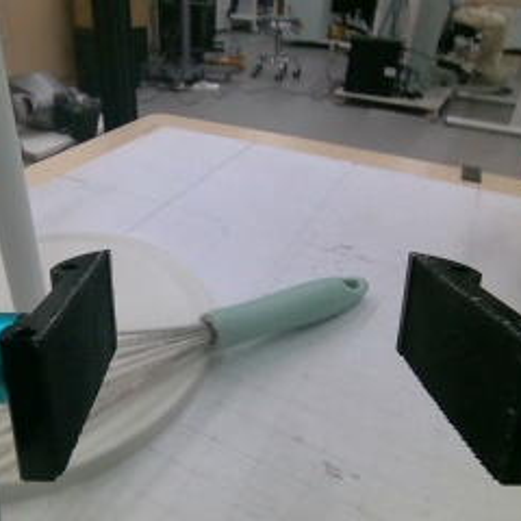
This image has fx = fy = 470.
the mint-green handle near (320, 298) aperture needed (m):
0.023
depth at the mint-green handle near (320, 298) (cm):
28.7
